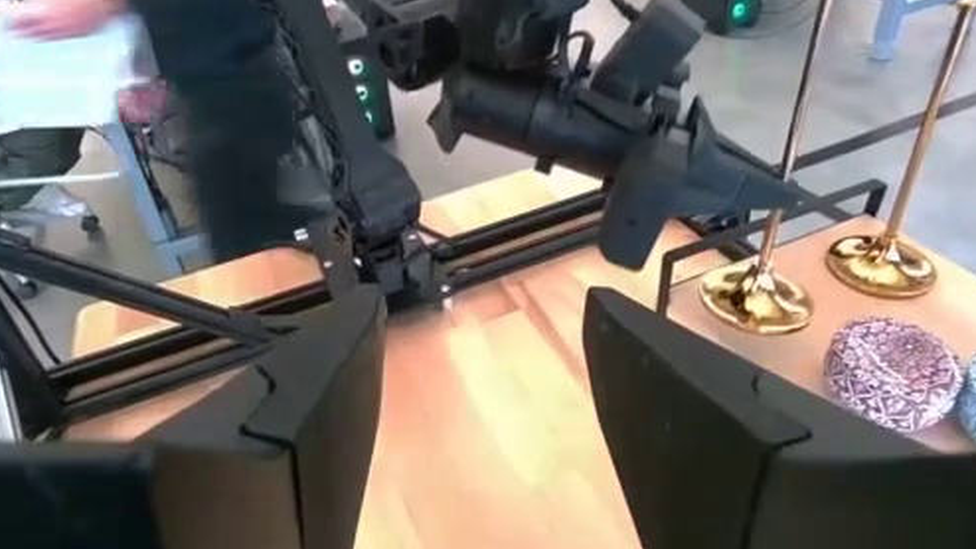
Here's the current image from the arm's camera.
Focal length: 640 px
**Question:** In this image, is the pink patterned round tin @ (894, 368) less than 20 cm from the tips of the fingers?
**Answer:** No

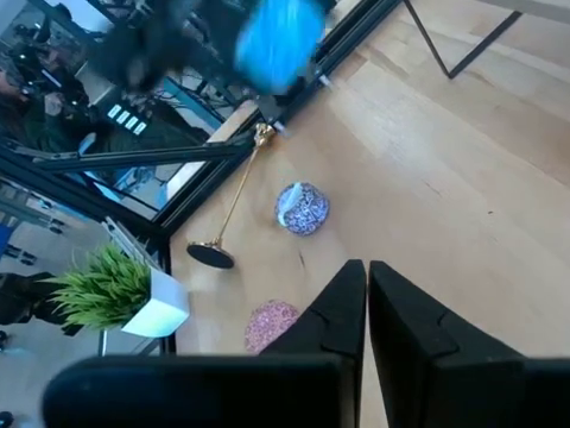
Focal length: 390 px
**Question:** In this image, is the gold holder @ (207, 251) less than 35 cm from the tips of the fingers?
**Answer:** No

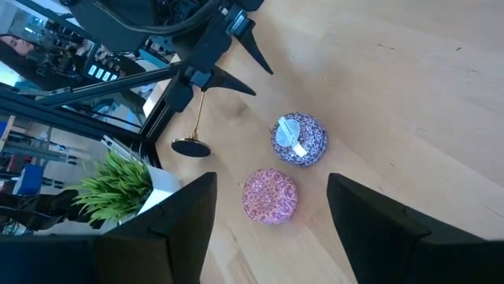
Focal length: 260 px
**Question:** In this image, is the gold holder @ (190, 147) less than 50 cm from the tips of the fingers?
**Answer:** Yes

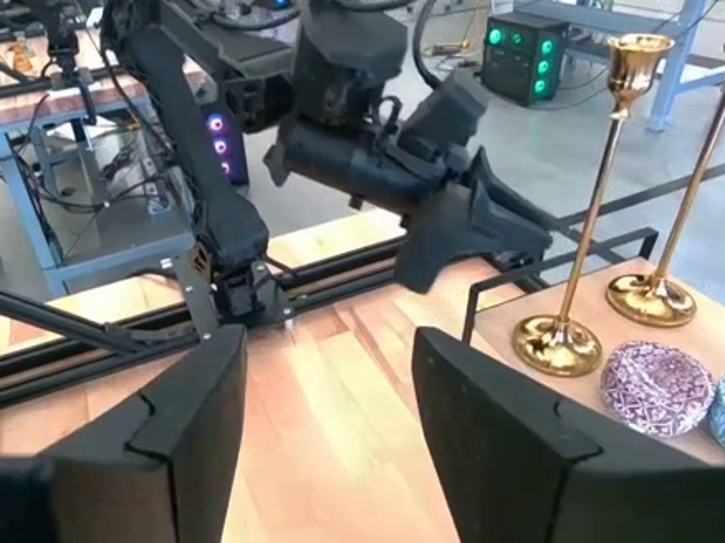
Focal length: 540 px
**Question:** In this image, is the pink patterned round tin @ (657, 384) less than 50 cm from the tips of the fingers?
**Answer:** Yes

